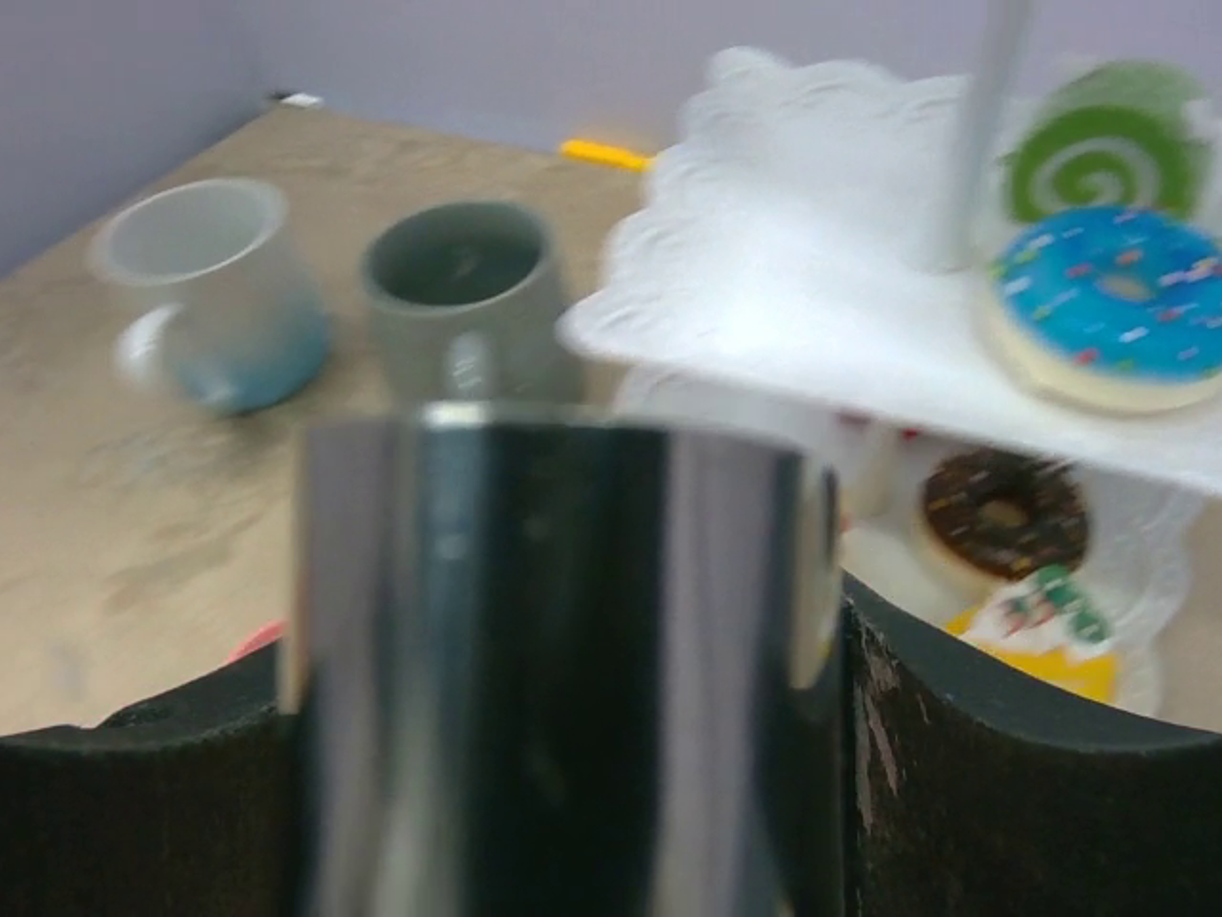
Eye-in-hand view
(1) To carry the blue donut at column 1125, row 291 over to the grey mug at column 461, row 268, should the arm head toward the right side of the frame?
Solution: no
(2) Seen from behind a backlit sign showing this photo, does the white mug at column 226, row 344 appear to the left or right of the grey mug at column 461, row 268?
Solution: right
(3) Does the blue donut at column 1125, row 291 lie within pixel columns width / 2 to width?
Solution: yes
